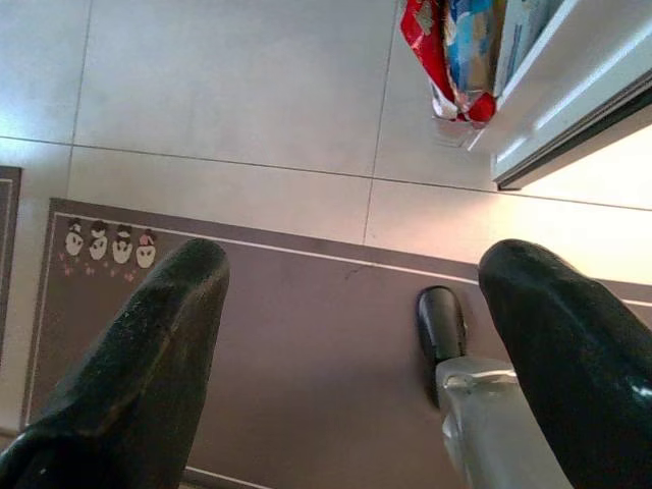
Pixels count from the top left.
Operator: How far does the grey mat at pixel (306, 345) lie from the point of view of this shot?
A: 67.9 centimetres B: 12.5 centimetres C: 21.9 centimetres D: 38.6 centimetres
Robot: A
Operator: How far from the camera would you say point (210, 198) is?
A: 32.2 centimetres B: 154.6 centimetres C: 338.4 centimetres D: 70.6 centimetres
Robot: D
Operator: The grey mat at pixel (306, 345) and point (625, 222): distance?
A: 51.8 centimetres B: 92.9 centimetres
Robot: A
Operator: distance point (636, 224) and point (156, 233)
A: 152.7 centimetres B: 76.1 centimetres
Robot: B
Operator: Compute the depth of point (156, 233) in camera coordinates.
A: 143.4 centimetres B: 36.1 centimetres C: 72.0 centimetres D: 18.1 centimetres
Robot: C
